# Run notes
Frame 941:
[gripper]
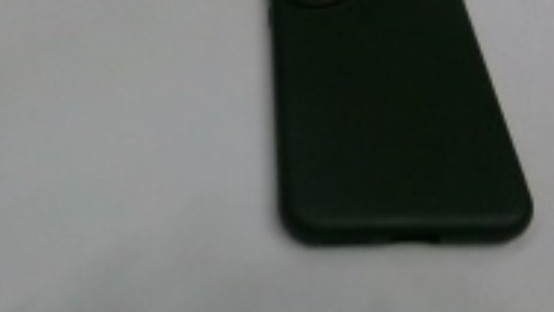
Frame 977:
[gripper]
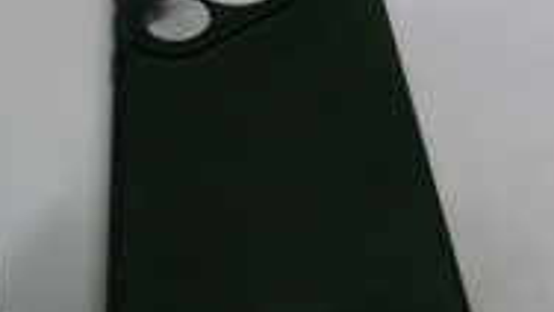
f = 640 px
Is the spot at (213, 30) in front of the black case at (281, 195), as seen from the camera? Nope
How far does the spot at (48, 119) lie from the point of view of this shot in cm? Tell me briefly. Close to 16.6 centimetres.
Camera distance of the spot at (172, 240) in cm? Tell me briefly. About 14.0 centimetres from the camera.
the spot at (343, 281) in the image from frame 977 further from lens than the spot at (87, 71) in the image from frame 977 Nope
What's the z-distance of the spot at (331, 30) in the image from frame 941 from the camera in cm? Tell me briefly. The camera is 24.3 centimetres from the spot at (331, 30) in the image from frame 941.
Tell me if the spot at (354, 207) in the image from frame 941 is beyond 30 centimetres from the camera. Nope
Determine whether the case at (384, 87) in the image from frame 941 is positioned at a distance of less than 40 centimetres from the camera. Yep
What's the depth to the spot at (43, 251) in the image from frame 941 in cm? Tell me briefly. Around 19.2 centimetres.
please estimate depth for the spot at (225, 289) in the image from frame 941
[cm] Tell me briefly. Around 18.6 centimetres.
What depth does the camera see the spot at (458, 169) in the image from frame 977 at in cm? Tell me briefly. Looks like 16.7 centimetres.
